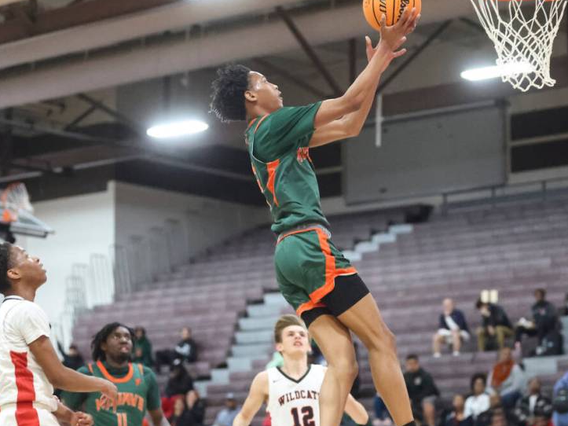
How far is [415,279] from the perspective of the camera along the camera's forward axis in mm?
21987

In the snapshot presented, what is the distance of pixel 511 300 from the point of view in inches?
770

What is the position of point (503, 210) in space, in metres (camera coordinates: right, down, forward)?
(4.65, -0.06, 24.79)

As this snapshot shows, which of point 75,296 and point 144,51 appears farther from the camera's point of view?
point 75,296

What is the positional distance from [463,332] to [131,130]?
38.3ft

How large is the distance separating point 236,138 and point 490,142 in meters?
6.05

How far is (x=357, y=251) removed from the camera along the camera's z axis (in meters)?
25.2

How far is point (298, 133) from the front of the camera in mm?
5739

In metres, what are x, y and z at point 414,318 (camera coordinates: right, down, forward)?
(2.27, 1.84, 20.29)

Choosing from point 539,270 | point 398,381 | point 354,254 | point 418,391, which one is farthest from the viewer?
point 354,254

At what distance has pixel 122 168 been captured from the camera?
2813 cm

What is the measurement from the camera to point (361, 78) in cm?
560

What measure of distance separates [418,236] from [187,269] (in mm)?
5902

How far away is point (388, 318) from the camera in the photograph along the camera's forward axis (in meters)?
20.6

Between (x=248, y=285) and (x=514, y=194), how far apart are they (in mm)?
6326

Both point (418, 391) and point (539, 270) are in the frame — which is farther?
point (539, 270)

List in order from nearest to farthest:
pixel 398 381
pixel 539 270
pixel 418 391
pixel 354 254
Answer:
1. pixel 398 381
2. pixel 418 391
3. pixel 539 270
4. pixel 354 254

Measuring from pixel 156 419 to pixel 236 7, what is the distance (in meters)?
10.1

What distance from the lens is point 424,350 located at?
63.0 feet

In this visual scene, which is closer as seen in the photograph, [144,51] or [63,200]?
[144,51]

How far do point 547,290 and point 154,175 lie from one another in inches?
479

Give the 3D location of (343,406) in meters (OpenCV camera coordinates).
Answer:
(0.29, 0.96, 5.76)

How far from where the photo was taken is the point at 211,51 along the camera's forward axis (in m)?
19.7
